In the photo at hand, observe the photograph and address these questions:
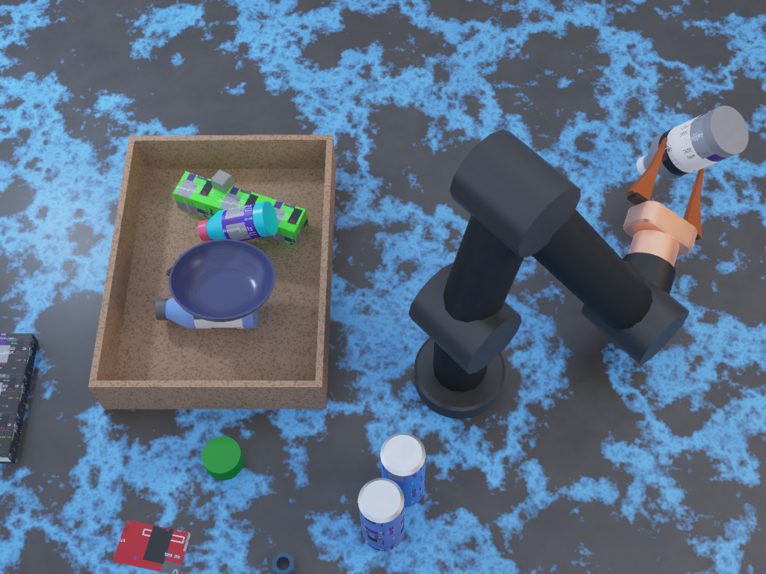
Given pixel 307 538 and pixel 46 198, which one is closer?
pixel 307 538

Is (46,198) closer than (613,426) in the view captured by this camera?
No

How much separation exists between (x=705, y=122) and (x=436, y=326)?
18.45 inches

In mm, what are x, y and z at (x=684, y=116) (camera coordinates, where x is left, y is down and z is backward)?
(-468, -266, -1583)

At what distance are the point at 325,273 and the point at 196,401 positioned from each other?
0.792 feet

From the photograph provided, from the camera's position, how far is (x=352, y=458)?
1328 mm

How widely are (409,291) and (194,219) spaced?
0.340 metres

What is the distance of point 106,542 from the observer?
1.282 metres

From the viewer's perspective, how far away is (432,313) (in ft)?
3.912

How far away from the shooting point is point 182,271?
1.379 metres

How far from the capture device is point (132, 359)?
1.401 meters

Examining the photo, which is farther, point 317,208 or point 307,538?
point 317,208

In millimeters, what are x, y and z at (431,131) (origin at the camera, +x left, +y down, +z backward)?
(-76, -242, -1581)

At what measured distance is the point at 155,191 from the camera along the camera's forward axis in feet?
5.035

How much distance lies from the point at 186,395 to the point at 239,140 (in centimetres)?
39.4

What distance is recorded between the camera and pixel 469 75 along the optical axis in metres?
1.633

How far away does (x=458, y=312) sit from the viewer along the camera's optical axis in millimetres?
1166
